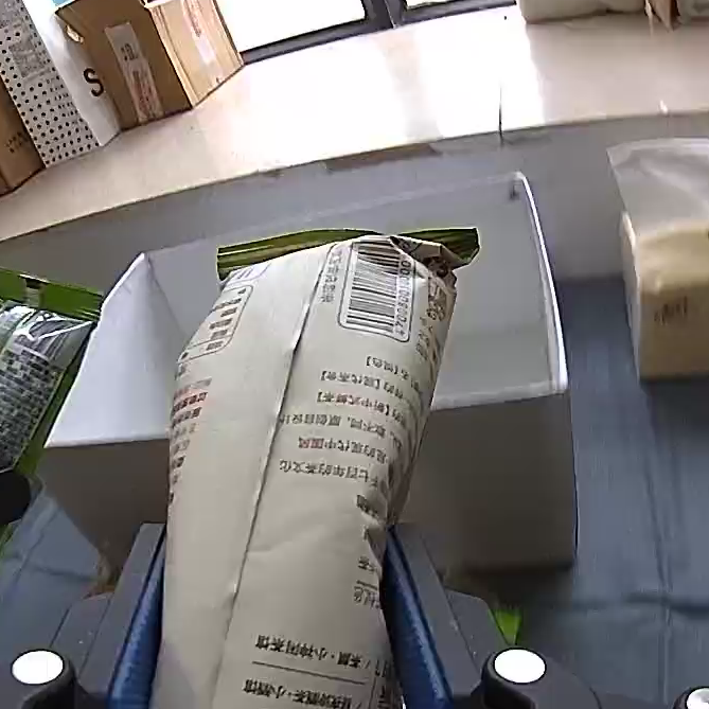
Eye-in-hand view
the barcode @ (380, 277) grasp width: 14 mm
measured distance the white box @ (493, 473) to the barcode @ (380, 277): 167 mm
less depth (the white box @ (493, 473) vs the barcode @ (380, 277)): the barcode
